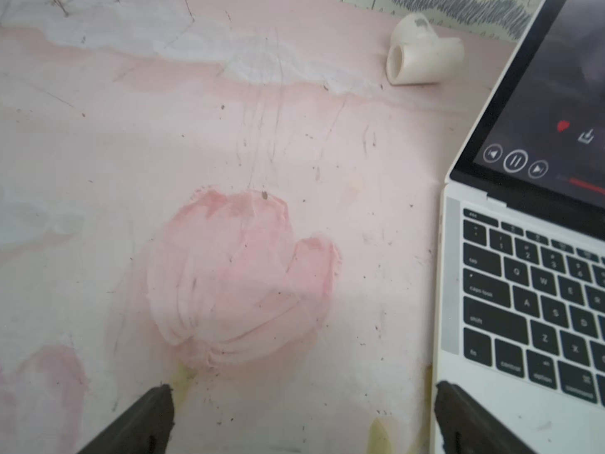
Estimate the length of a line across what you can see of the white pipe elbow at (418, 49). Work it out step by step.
True size ≈ 6.6 cm
Edge pixels: (389, 49), (464, 49)
Size in pixels = 464 − 389 = 75 px
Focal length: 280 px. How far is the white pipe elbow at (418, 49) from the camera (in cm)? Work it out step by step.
Distance from the camera = focal length × true size ÷ size in pixels = 280 × 6.6 ÷ 75 = 24.6 cm
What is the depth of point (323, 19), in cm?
30.3
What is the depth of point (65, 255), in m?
0.152
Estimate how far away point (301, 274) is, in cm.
16.9
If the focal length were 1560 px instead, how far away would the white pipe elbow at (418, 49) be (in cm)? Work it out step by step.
Distance from the camera = focal length × true size ÷ size in pixels = 1560 × 6.6 ÷ 75 = 137.3 cm
